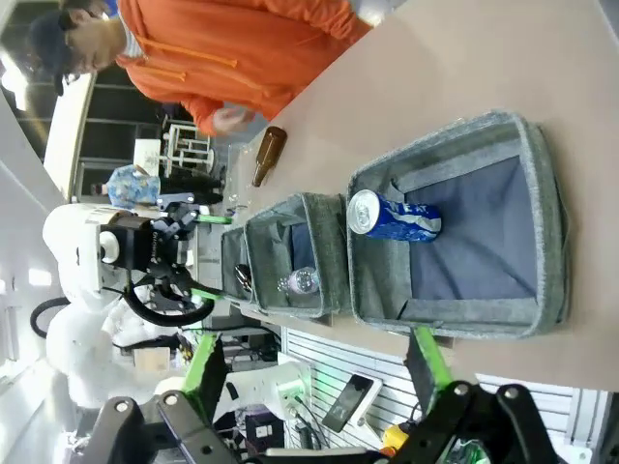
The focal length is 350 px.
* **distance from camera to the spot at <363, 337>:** 600 millimeters.
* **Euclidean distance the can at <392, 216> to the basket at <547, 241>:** 180 millimeters.
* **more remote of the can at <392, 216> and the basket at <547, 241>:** The can.
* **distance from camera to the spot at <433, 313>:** 451 millimeters.
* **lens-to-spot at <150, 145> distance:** 4932 millimeters.
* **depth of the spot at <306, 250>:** 776 millimeters.
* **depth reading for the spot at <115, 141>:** 6100 millimeters.
